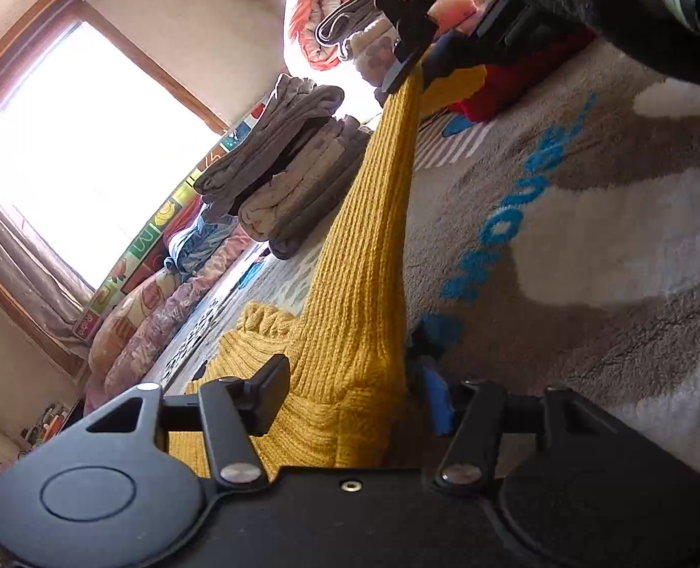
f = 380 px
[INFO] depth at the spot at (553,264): 14.4 centimetres
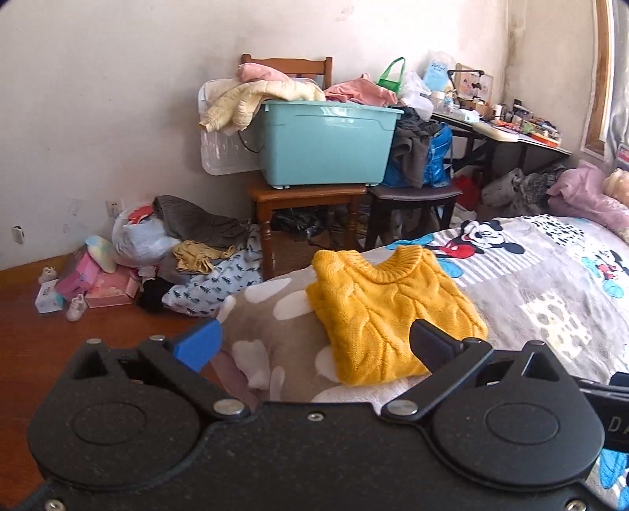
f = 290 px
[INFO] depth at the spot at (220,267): 108.5 centimetres
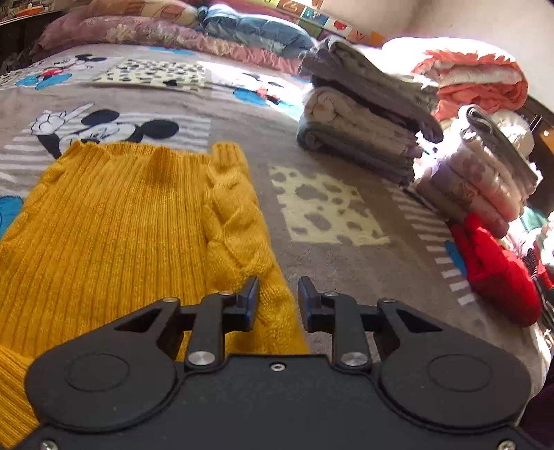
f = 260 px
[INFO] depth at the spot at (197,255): 17.1 centimetres
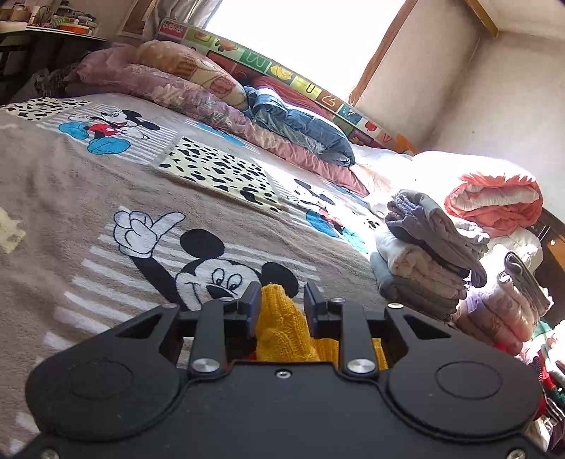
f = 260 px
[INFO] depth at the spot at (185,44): 109.9 centimetres
